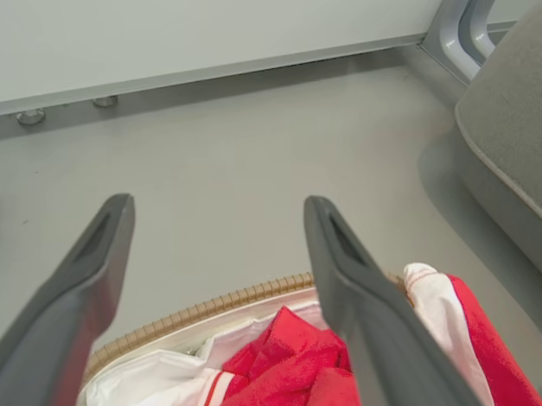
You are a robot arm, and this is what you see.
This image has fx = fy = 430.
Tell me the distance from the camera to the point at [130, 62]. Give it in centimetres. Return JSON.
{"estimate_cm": 51.5}
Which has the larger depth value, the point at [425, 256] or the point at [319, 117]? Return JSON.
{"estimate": "point at [319, 117]"}
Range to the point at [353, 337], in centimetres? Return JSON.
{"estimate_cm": 8.1}
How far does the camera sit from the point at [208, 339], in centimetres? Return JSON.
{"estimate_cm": 31.6}
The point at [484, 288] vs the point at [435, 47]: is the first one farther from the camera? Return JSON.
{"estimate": false}
